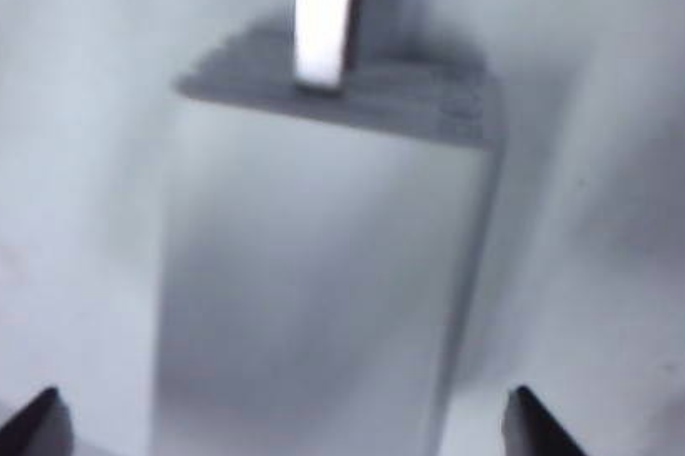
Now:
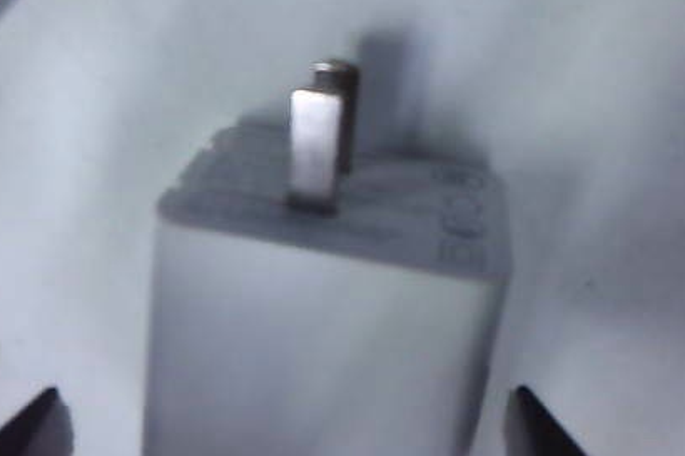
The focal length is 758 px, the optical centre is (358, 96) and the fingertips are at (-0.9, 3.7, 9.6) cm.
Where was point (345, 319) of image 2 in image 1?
[350, 186]
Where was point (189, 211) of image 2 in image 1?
[203, 90]
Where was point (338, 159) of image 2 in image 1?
[345, 47]
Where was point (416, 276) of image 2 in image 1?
[417, 143]
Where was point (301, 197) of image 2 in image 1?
[309, 85]
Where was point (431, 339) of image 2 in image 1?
[431, 204]
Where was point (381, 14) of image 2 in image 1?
out of view
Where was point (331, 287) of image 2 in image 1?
[337, 155]
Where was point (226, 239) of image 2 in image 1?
[239, 111]
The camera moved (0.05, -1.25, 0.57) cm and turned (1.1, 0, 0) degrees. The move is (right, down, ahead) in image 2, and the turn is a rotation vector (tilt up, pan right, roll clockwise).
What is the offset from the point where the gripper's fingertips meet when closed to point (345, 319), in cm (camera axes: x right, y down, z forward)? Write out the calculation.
Match in image 1: (350, 186)
Lens distortion: small
Corrected for the turn = (350, 186) rotated by (-1.1, 0, 0) degrees = (350, 201)
Parallax in y = 201 - 319 = -118 px
Pixels from centre = 201 - 96 = 105 px
Depth = (focal length × move down - pixels from centre × move ahead) / parallax = (758 × (-1.25) - 105 × 0.57) / (-118) = (-947.5 - 59.85) / (-118) = -1007.35 / (-118) = 8.5 cm
Right of the camera = (x - centre x) × depth / focal length = (345 - 358) × 8.5 / 758 = -0.1 cm
Down from the camera = (y - centre y) × depth / focal length = (319 - 96) × 8.5 / 758 = 2.5 cm
From the fingertips = (right, down, depth) - fingertips = (-0.1, 2.5, 8.5) - (-0.9, 3.7, 9.6) = (0.8, -1.2, -1.1) cm
Would closing now pinch that exact spot? maybe
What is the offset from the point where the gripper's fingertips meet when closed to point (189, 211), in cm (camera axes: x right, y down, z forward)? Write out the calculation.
Match in image 1: (203, 90)
Lens distortion: small
Corrected for the turn = (203, 90) rotated by (-1.1, 0, 0) degrees = (203, 105)
Parallax in y = 105 - 211 = -106 px
Pixels from centre = 105 - 96 = 9 px
Depth = (focal length × move down - pixels from centre × move ahead) / parallax = (758 × (-1.25) - 9 × 0.57) / (-106) = (-947.5 - 5.13) / (-106) = -952.63 / (-106) = 9.0 cm
Right of the camera = (x - centre x) × depth / focal length = (189 - 358) × 9.0 / 758 = -2.0 cm
Down from the camera = (y - centre y) × depth / focal length = (211 - 96) × 9.0 / 758 = 1.4 cm
From the fingertips = (right, down, depth) - fingertips = (-2.0, 1.4, 9.0) - (-0.9, 3.7, 9.6) = (-1.1, -2.3, -0.6) cm
Would closing now pinch that exact spot? no
